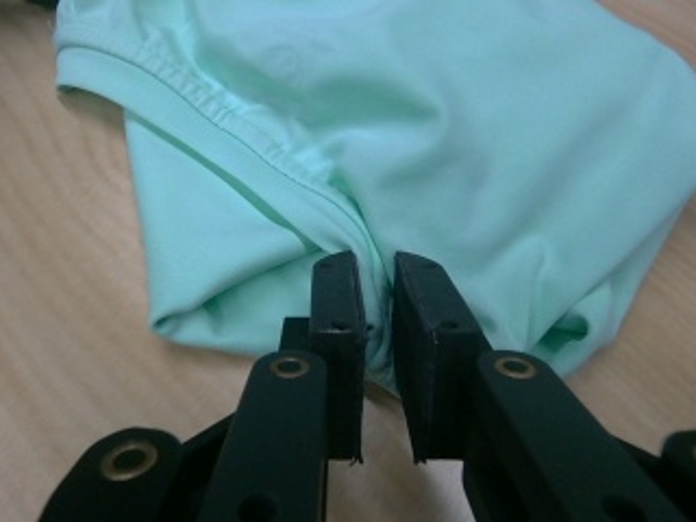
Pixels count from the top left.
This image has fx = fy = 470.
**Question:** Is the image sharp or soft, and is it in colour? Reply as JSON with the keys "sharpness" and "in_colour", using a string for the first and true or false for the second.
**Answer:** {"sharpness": "soft", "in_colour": true}

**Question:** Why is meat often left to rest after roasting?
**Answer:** Resting helps the meat keep more of its juices when it is cut.

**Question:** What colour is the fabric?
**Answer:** Light mint green

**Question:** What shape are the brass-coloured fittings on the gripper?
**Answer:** They are round rings with a hole in the middle.

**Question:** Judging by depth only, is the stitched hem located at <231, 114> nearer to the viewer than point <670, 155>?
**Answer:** no

